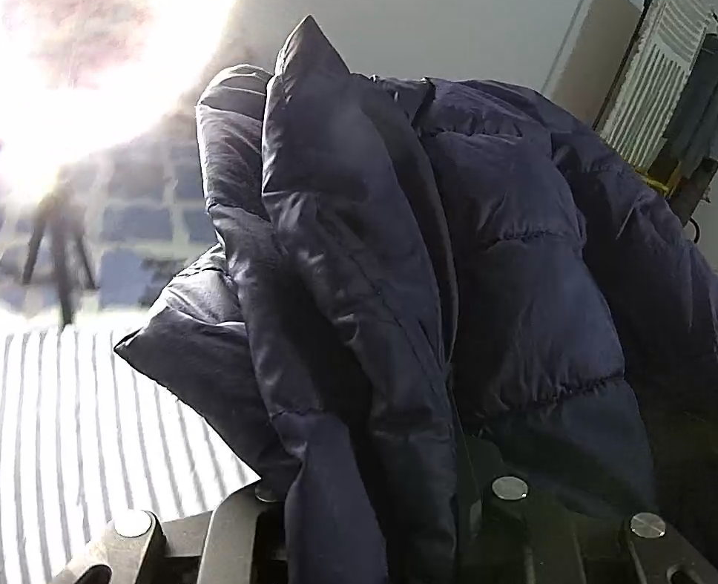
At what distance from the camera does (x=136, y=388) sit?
412 mm

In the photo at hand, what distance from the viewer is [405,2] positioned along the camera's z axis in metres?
1.409

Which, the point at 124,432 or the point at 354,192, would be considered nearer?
the point at 354,192

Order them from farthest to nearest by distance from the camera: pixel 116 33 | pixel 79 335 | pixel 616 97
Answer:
1. pixel 616 97
2. pixel 79 335
3. pixel 116 33

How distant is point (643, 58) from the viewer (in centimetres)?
157.8

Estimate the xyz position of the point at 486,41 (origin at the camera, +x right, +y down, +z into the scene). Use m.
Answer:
(0.505, -1.023, 1.609)

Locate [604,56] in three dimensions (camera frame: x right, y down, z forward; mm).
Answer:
(1280, -1250, 1925)

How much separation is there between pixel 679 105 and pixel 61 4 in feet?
8.422

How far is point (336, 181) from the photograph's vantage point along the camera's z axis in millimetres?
100

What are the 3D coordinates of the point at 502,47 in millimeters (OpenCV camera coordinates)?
(588, -1028, 1650)

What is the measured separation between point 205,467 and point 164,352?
1.032 ft

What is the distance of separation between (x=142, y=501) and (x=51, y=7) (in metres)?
0.429

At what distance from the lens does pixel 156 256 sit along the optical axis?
59.7 cm

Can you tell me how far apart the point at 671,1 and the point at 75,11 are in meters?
2.275

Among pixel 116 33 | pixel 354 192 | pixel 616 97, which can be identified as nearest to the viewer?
pixel 354 192

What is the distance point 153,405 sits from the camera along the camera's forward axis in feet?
1.320

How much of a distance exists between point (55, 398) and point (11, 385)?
0.184ft

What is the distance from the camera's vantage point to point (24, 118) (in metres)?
0.314

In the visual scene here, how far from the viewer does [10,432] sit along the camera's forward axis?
31.6 centimetres

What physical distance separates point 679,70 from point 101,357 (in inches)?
99.54

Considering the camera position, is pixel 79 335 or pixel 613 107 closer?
pixel 79 335

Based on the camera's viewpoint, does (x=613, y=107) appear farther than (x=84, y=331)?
Yes

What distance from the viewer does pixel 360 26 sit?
1417mm
